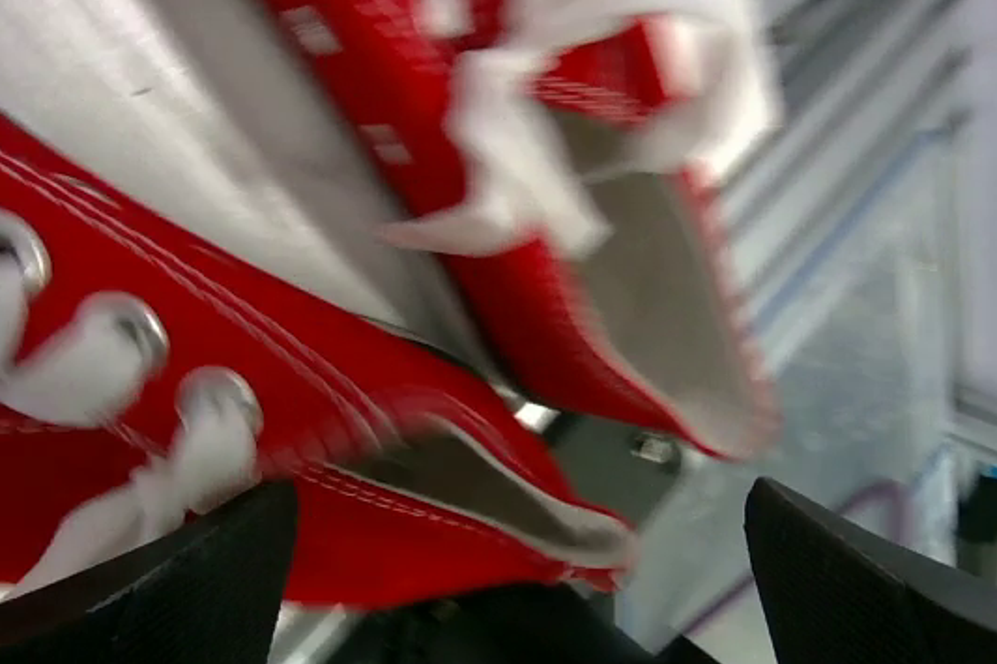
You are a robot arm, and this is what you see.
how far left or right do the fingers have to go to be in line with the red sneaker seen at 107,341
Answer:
Left 4.8 cm
